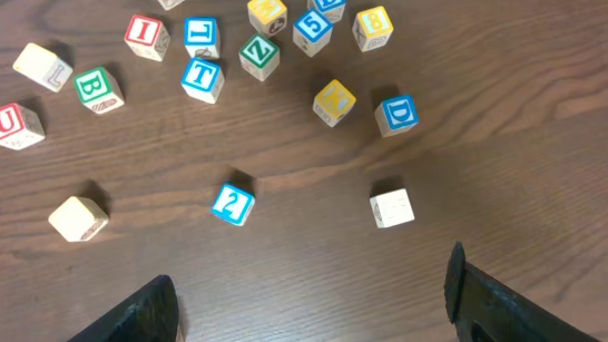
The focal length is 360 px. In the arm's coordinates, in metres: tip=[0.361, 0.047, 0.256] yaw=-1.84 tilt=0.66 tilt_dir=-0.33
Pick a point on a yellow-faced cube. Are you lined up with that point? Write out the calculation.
Yellow-faced cube: at (334, 100)
Where the gripper would land if lowered straight down: (291, 267)
Offset right in the image ≈ 0.038 m
Offset up in the image ≈ 0.158 m
Image right, in the arm's axes = (cos(yaw), sin(yaw)) = (cos(-1.84), sin(-1.84)) = (-0.266, -0.964)
Image up, in the arm's axes = (-sin(yaw), cos(yaw)) = (0.964, -0.266)
Move = offset right · image right + offset up · image up = 0.038 · (-0.266, -0.964) + 0.158 · (0.964, -0.266) = (0.142, -0.079) m
New position = tip + move = (0.361, 0.047) + (0.142, -0.079) = (0.503, -0.032) m
Distance to move = √(0.142² + (-0.079)²) = 0.162 m
Lined up (within 0.02 m)? 0.162 ≥ 0.02, so no
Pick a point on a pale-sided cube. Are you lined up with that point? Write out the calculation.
Pale-sided cube: at (39, 65)
Where the gripper would land if lowered straight down: (291, 267)
Offset right in the image ≈ -0.242 m
Offset up in the image ≈ 0.183 m
Image right, in the arm's axes = (cos(yaw), sin(yaw)) = (cos(-1.84), sin(-1.84)) = (-0.266, -0.964)
Image up, in the arm's axes = (-sin(yaw), cos(yaw)) = (0.964, -0.266)
Move = offset right · image right + offset up · image up = -0.242 · (-0.266, -0.964) + 0.183 · (0.964, -0.266) = (0.241, 0.185) m
New position = tip + move = (0.361, 0.047) + (0.241, 0.185) = (0.602, 0.232) m
Distance to move = √(0.241² + 0.185²) = 0.304 m
Lined up (within 0.02 m)? 0.304 ≥ 0.02, so no
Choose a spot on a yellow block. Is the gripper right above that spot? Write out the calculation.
Yellow block: at (267, 8)
Where the gripper would land if lowered straight down: (291, 267)
Offset right in the image ≈ -0.030 m
Offset up in the image ≈ 0.254 m
Image right, in the arm's axes = (cos(yaw), sin(yaw)) = (cos(-1.84), sin(-1.84)) = (-0.266, -0.964)
Image up, in the arm's axes = (-sin(yaw), cos(yaw)) = (0.964, -0.266)
Move = offset right · image right + offset up · image up = -0.030 · (-0.266, -0.964) + 0.254 · (0.964, -0.266) = (0.253, -0.039) m
New position = tip + move = (0.361, 0.047) + (0.253, -0.039) = (0.614, 0.008) m
Distance to move = √(0.253² + (-0.039)²) = 0.256 m
Lined up (within 0.02 m)? 0.256 ≥ 0.02, so no
